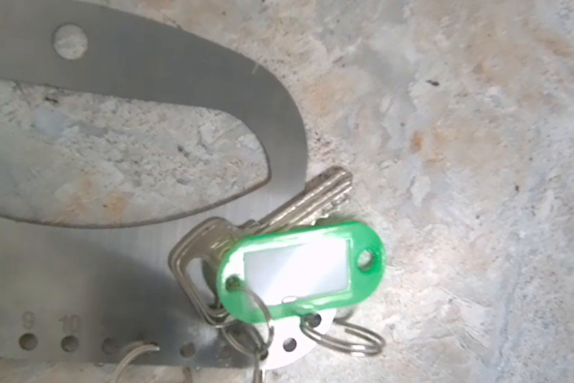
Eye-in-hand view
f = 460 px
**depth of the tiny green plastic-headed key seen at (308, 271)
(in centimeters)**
12.7

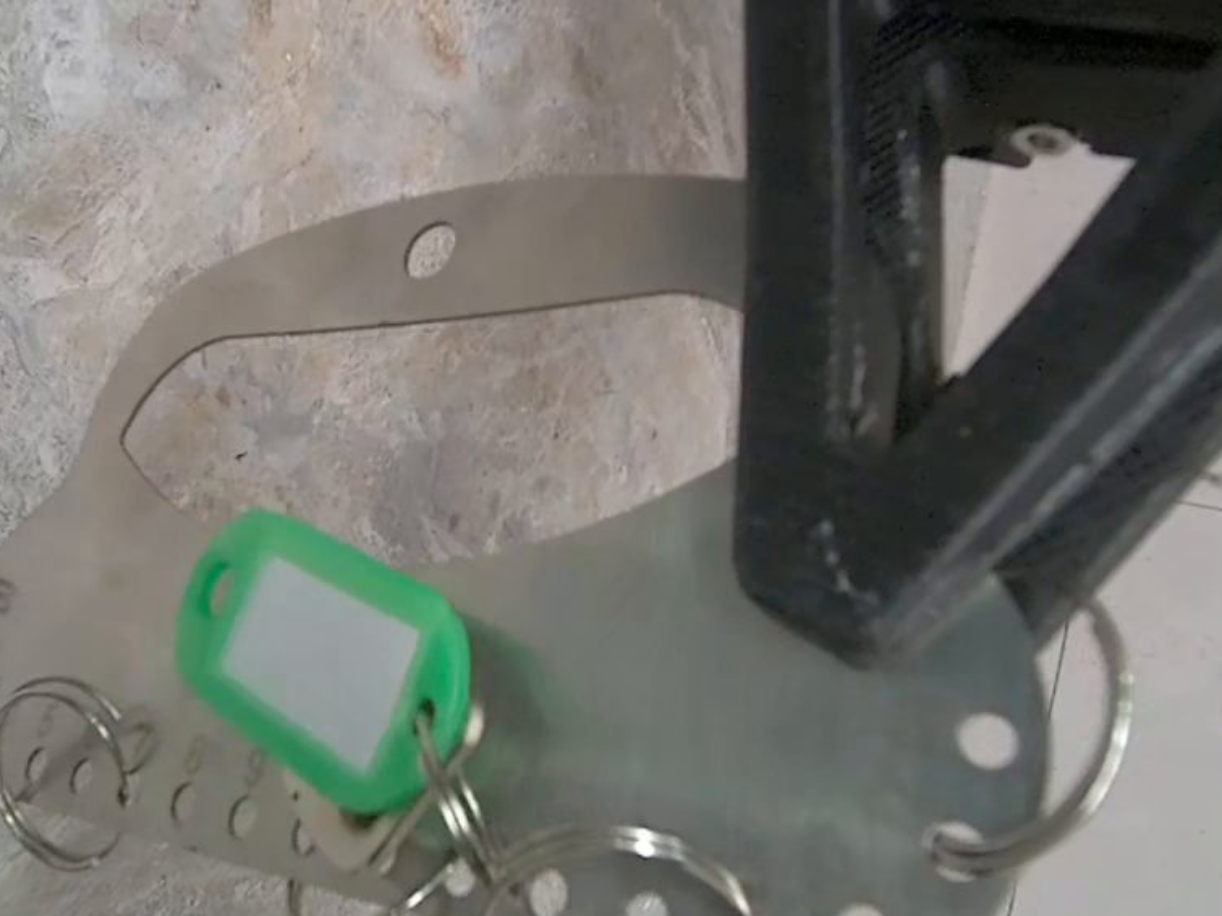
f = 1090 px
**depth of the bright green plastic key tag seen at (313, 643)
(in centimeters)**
11.0

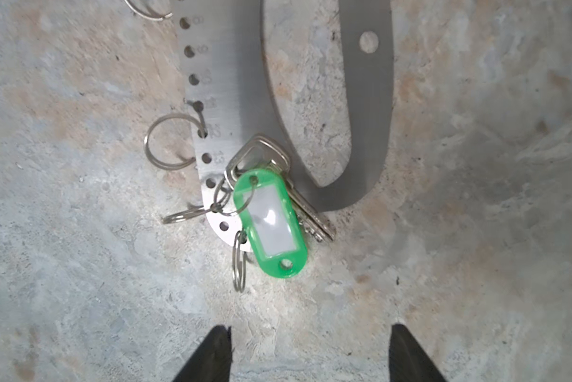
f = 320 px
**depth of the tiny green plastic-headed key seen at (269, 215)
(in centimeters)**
13.3

